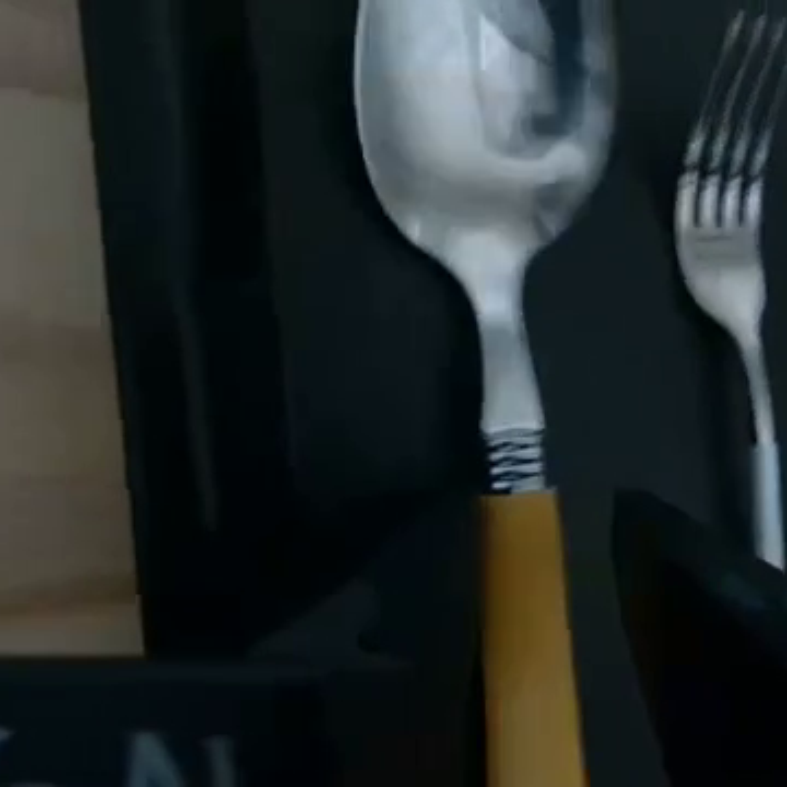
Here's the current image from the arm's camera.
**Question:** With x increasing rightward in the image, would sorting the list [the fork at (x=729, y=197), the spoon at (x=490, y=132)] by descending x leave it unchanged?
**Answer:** yes

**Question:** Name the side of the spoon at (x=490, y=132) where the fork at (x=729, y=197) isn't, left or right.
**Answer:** left

